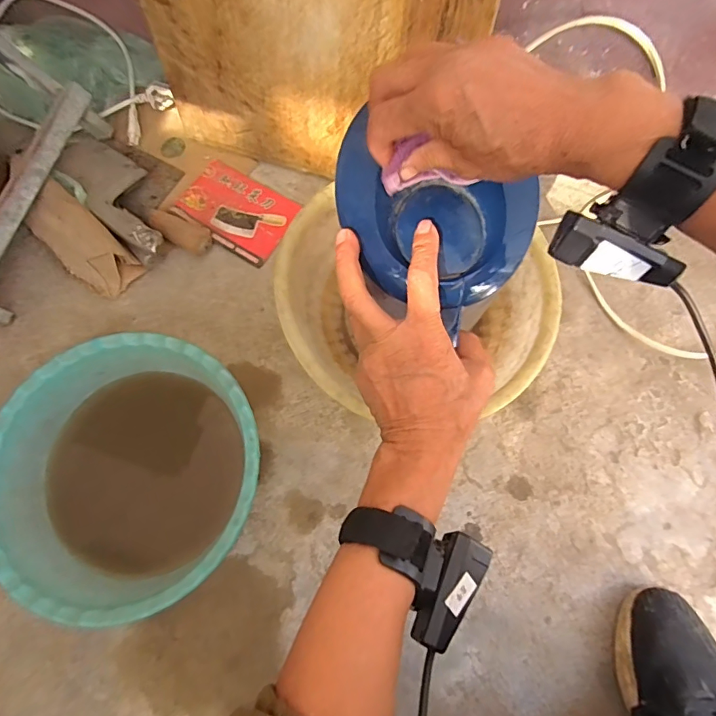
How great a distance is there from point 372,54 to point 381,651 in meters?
0.51

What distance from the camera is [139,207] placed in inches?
24.50

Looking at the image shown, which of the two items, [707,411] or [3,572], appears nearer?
[3,572]

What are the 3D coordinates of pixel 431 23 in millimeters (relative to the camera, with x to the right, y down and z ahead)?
(67, -304, 425)

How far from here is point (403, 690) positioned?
1.517ft

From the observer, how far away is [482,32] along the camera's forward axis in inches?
16.34

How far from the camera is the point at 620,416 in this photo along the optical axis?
538mm

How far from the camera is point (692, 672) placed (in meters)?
0.42

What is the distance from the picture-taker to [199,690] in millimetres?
481

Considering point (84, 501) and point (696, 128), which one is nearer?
point (696, 128)

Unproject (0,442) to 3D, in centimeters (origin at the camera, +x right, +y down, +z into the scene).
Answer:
(-35.9, 8.5, 47.1)

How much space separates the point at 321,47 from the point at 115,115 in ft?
1.17

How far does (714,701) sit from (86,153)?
923 millimetres

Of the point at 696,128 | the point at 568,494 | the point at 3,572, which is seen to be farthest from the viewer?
the point at 568,494

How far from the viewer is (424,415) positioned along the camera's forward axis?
0.30 meters

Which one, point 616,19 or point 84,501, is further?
point 84,501

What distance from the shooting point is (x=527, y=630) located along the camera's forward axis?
48.7 cm

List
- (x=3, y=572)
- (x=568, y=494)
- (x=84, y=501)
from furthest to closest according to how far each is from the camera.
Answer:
(x=84, y=501) → (x=568, y=494) → (x=3, y=572)

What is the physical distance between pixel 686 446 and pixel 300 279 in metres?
0.47

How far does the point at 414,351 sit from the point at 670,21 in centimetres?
42.9

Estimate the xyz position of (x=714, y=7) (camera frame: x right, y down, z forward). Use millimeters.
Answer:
(321, -315, 421)

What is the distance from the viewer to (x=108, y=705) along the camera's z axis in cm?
47.3

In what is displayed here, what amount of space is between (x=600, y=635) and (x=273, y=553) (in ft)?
1.15
